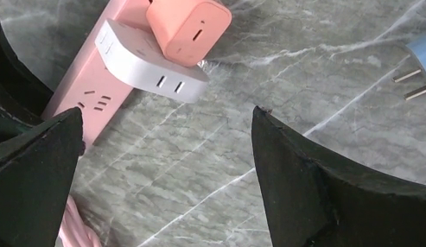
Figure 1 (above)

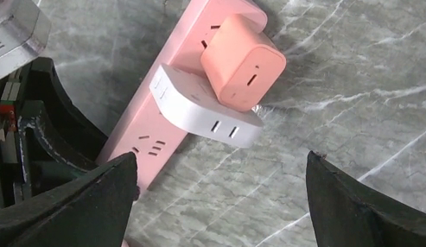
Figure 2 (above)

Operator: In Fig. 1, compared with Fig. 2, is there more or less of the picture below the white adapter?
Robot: more
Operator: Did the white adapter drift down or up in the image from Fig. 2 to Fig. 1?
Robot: up
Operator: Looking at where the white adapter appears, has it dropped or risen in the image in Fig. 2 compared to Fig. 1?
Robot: dropped
